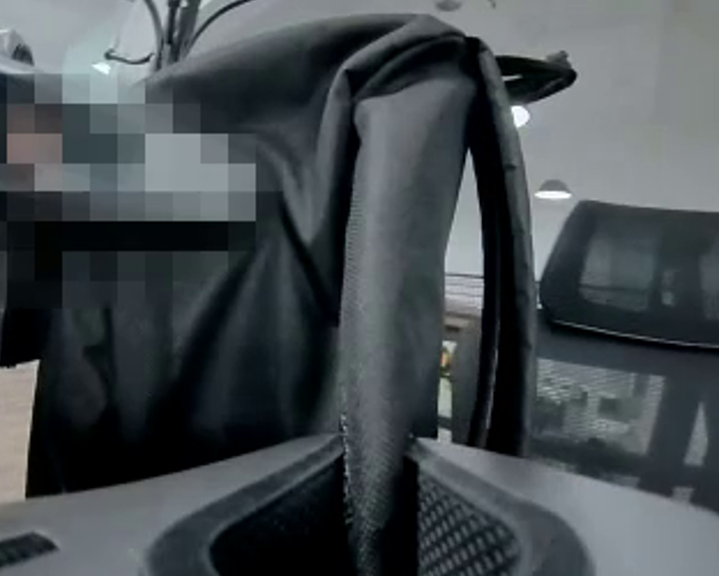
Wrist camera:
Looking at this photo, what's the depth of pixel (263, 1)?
123.8 cm
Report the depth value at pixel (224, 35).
147.2 cm
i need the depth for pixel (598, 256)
32.7 cm
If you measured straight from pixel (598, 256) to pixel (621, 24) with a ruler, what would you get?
350.4 cm
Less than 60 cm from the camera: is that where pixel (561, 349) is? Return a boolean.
true
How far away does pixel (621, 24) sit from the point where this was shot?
209.7 cm
